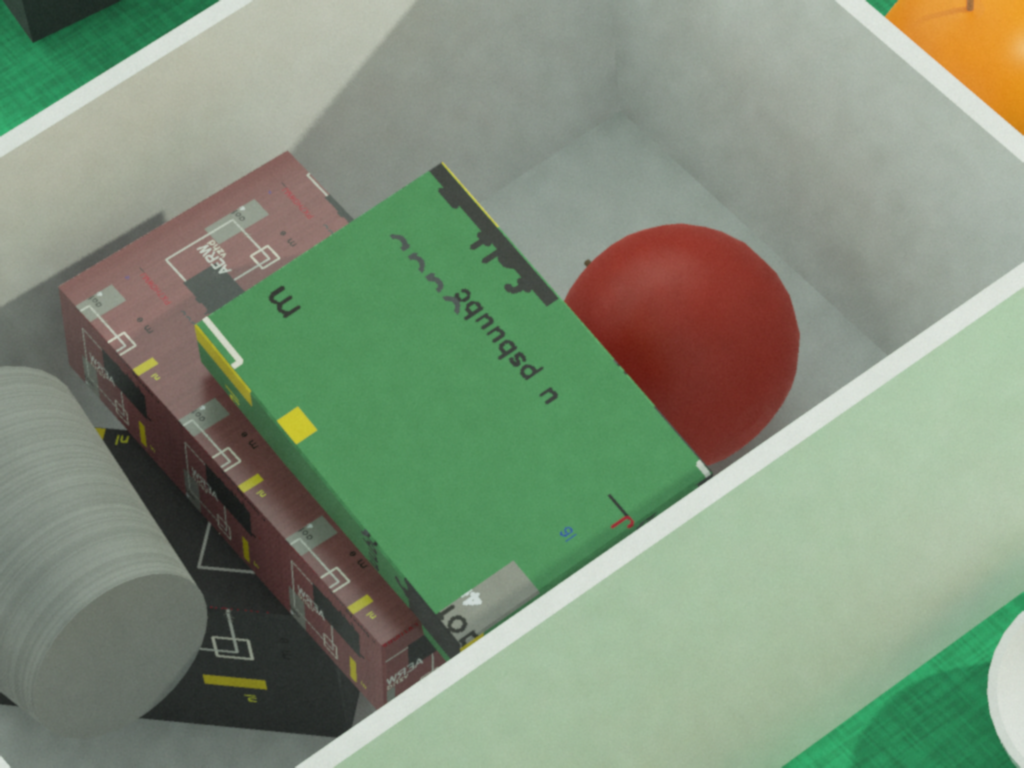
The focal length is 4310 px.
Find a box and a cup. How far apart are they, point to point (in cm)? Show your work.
Box: pixel (447, 409), depth ≈ 133.6 cm
Cup: pixel (82, 572), depth ≈ 129.0 cm
Gap in the image plane ≈ 11.9 cm
Depth gap = 133.6 − 129.0 = 4.6 cm
Straight-line distance = √(gap in the image plane² + depth gap²) = √(11.9² + 4.6²) = 12.8 cm
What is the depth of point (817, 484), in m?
1.307
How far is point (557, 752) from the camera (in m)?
1.310
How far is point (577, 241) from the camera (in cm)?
155.0
